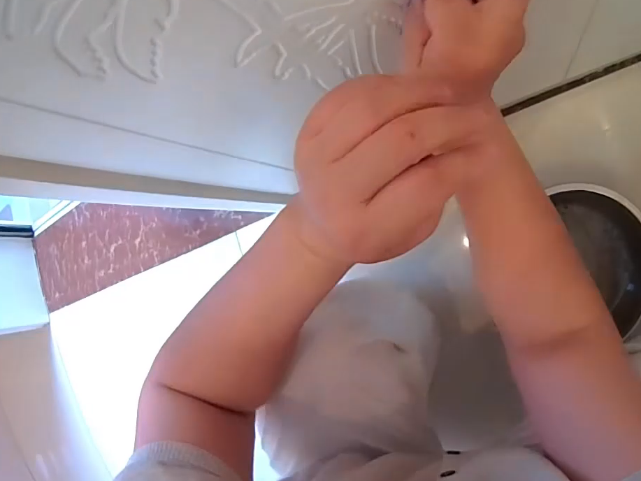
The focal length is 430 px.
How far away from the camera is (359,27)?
25.2 cm

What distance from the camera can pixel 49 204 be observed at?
112.8 cm

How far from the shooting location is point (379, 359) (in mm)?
390

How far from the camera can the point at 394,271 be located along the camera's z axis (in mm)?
583

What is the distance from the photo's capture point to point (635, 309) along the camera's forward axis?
1.585 ft

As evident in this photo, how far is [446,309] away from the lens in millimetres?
674

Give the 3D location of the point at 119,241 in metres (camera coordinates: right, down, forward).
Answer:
(-0.493, 0.018, 0.974)

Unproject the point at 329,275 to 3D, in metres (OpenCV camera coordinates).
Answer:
(0.005, 0.022, 0.267)

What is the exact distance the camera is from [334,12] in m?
0.227

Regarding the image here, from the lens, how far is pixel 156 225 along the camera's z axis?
91.4cm

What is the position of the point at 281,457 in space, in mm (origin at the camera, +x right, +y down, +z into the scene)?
(-47, 213, 386)

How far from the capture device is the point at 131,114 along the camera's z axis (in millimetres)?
284
